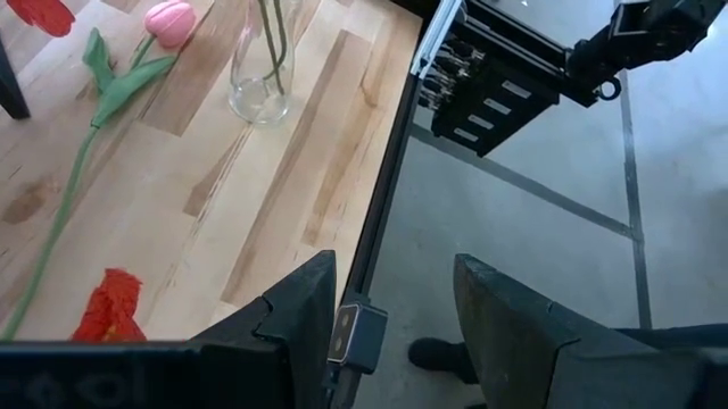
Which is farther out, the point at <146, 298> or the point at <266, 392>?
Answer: the point at <146, 298>
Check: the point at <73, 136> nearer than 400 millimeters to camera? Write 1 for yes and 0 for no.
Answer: 1
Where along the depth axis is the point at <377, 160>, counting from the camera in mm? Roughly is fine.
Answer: 389 millimeters
